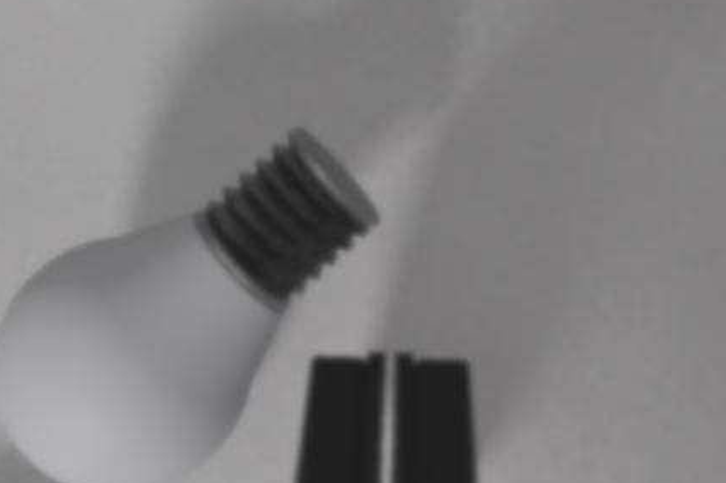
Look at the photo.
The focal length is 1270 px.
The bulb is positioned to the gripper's left.
